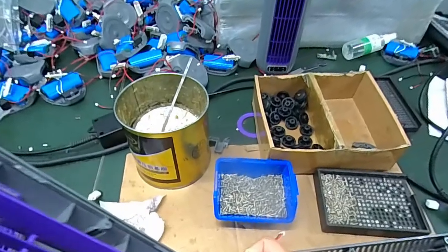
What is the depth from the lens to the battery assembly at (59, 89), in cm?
53.3
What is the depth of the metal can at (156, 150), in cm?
41.0
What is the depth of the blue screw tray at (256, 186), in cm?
39.1
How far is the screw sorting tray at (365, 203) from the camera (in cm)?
40.1
